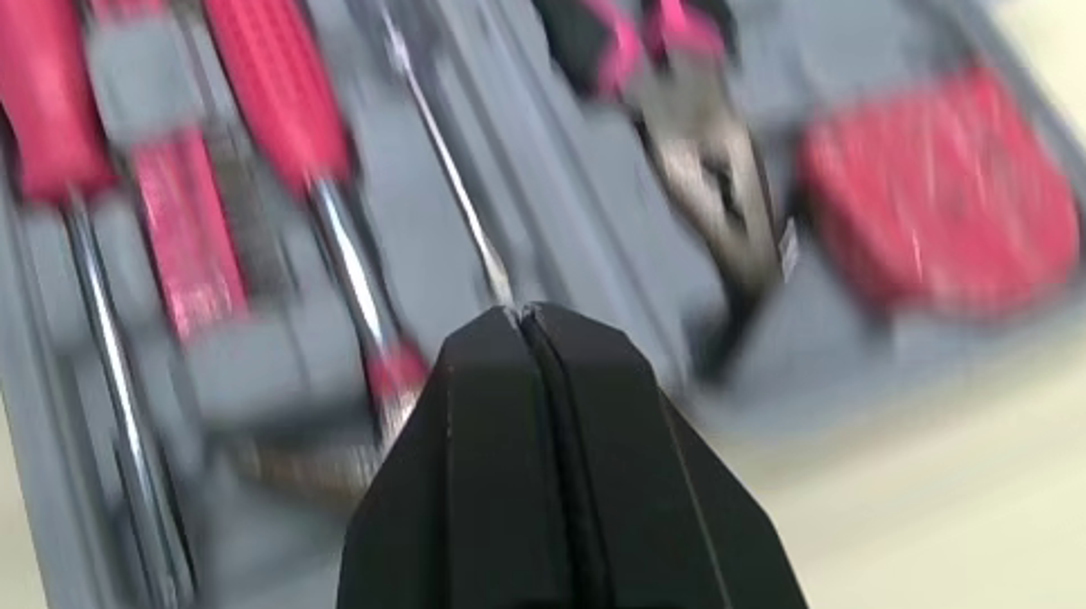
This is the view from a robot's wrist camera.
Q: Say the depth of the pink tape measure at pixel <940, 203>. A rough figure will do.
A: I'd say 19cm.
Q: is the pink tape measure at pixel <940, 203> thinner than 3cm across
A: No.
